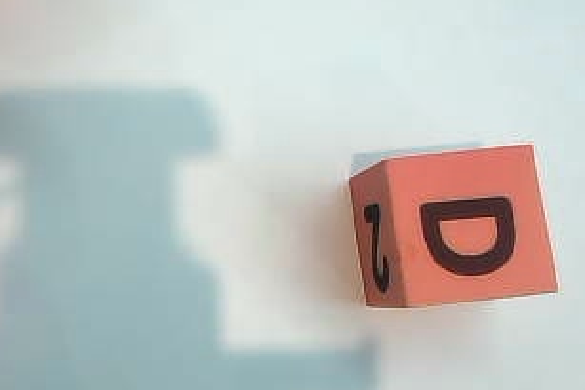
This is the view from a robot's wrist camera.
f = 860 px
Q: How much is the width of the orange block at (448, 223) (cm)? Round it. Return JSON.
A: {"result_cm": 7}
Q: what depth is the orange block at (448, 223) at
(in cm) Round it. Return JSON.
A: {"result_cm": 29}
